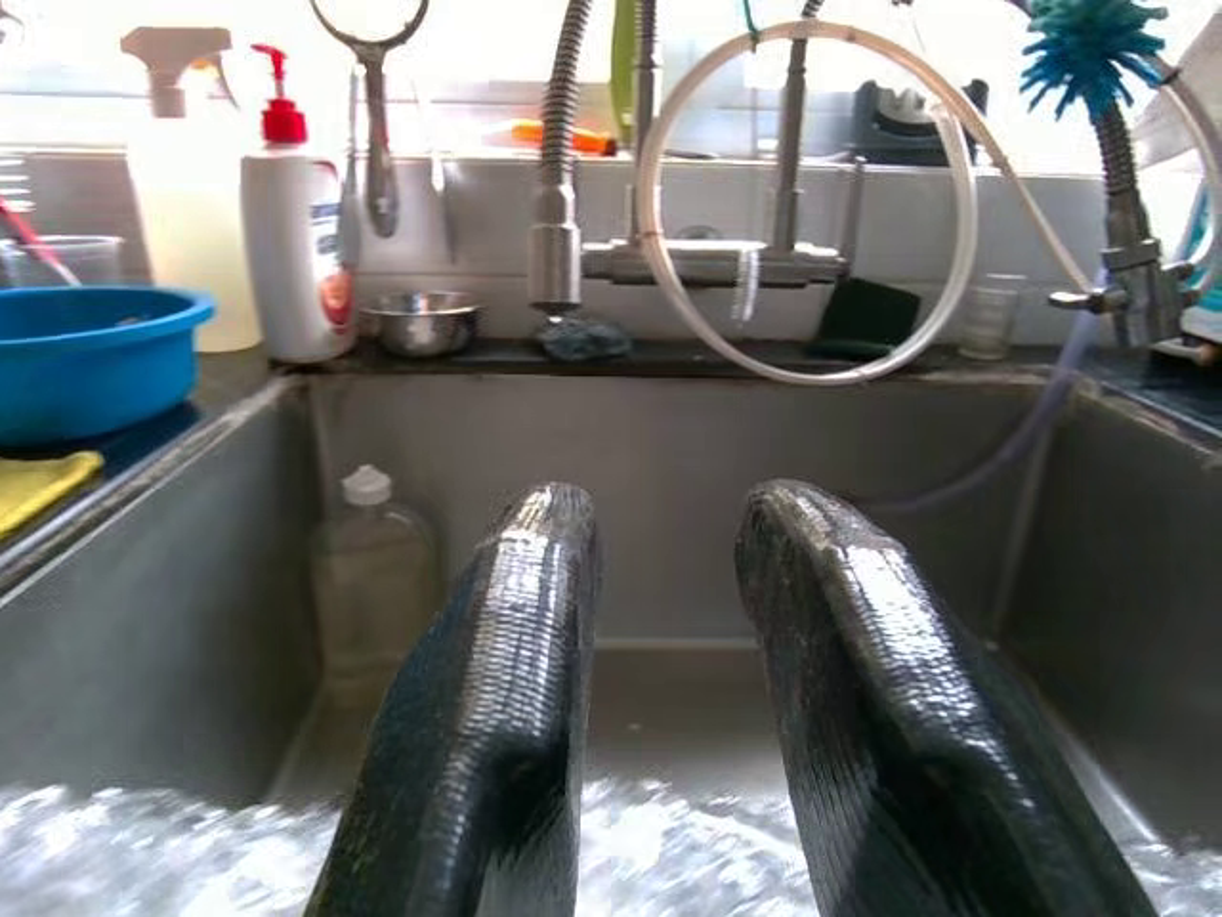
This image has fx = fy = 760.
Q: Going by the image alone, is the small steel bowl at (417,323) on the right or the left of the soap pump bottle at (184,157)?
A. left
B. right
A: B. right
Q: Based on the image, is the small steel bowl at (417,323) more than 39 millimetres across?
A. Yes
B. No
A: A. Yes
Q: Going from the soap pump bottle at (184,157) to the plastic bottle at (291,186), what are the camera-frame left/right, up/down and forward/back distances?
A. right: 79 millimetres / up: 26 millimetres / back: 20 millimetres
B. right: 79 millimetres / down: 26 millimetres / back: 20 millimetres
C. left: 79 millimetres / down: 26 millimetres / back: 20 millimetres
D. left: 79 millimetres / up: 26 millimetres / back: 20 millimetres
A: B. right: 79 millimetres / down: 26 millimetres / back: 20 millimetres
